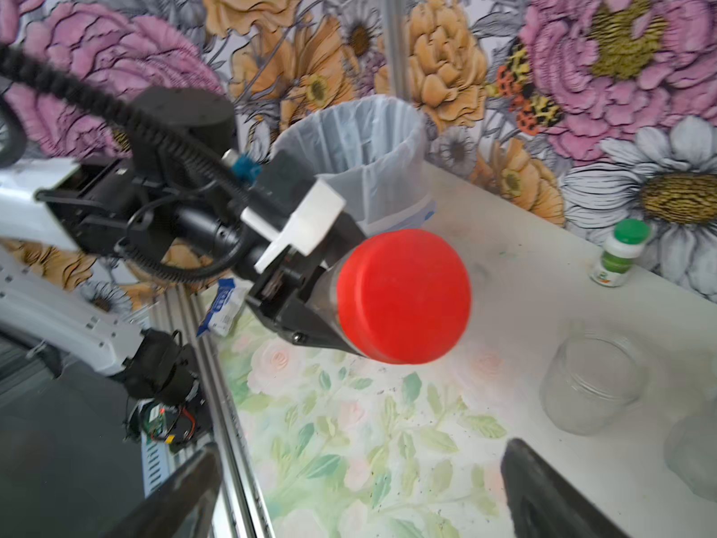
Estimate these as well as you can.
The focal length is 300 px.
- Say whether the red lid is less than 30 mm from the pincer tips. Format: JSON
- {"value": false}
